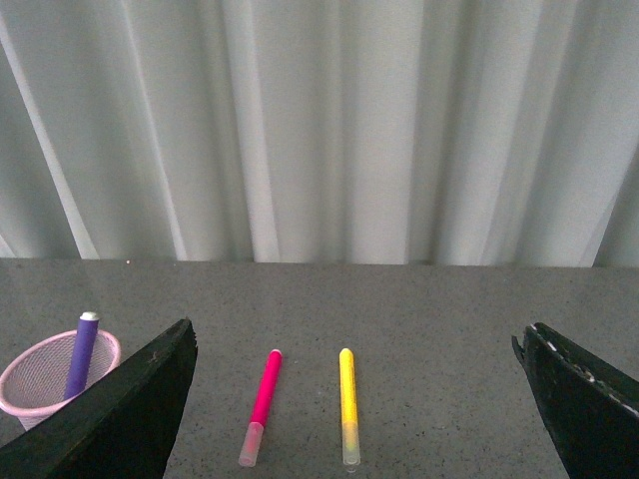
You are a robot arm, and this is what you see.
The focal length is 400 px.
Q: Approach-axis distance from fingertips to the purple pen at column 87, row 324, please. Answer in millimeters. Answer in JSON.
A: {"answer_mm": 193}
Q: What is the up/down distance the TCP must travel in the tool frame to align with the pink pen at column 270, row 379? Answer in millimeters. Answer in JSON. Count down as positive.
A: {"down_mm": 269}
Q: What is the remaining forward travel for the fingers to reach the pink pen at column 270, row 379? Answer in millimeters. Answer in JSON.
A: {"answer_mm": 219}
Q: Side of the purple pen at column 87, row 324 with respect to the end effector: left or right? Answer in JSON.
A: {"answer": "left"}
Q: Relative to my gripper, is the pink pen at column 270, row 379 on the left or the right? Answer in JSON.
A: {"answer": "left"}
